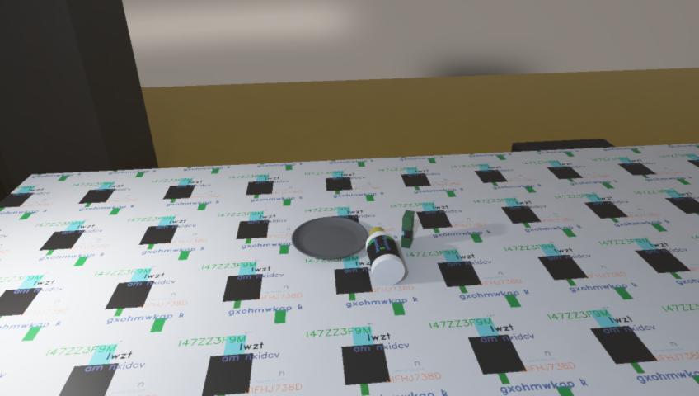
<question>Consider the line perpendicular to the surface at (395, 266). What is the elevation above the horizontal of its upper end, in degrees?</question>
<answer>1°</answer>
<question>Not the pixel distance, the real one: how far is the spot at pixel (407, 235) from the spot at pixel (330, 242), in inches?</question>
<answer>6.2 inches</answer>
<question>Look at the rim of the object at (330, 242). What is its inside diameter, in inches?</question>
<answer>5.9 inches</answer>
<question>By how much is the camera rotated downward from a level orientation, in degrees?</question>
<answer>28°</answer>
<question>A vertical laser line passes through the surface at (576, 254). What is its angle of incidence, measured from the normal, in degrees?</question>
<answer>0°</answer>
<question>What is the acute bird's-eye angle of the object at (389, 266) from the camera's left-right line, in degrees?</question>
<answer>84°</answer>
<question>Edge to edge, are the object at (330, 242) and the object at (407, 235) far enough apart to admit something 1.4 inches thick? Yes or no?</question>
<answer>Yes</answer>
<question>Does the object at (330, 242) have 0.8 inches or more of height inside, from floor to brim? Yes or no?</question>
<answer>No</answer>
